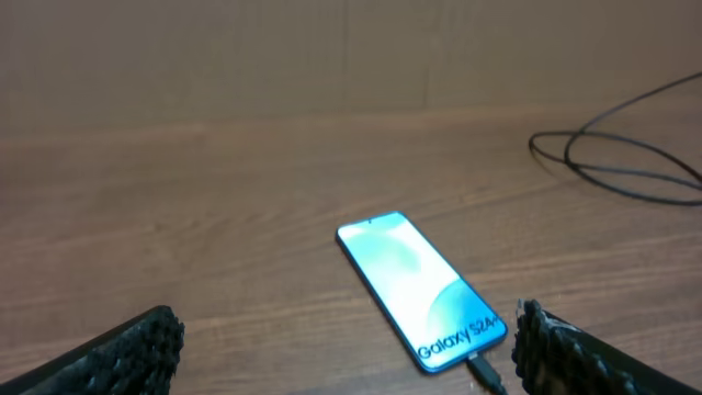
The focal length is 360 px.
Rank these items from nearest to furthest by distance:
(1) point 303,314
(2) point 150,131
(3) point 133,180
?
(1) point 303,314
(3) point 133,180
(2) point 150,131

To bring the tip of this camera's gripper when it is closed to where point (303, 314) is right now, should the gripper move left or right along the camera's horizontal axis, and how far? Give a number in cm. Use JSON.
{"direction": "left", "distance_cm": 3.7}

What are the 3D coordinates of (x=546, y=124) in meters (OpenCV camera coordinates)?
(0.329, -0.125, 0.599)

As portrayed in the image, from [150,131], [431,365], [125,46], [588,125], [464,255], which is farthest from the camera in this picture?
[588,125]

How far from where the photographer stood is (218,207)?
38.1 cm

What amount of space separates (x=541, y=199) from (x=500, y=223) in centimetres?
8.0

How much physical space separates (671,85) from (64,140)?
1.133m

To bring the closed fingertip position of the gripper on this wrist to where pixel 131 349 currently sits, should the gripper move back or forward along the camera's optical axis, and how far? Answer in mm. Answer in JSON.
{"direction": "back", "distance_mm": 19}

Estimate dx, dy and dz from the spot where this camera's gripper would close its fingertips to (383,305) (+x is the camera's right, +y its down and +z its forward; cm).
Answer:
(2.5, 4.9, 17.9)

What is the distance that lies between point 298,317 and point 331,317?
0.99 inches

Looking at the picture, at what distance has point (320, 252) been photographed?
0.330 meters

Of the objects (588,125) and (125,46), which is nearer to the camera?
(125,46)

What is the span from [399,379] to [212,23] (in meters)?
0.499

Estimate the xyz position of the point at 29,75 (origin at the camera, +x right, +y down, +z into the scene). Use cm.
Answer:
(-43.2, -16.5, 47.3)

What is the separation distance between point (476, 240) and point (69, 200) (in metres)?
0.433

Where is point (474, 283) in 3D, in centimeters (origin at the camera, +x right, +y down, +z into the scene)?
(10.5, 7.3, 30.4)

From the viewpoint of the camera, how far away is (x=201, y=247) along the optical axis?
0.331 m

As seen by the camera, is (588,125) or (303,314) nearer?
(303,314)

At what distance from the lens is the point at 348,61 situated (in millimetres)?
567

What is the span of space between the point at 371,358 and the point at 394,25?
0.492 m

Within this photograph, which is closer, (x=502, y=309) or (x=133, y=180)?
(x=502, y=309)

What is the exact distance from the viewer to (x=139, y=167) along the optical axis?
1.462 ft

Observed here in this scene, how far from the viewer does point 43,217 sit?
35.9 cm

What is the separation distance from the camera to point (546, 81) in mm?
675

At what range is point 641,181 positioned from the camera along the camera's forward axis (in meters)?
0.455

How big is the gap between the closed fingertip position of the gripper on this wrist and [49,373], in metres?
0.062

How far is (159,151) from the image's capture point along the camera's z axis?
479 millimetres
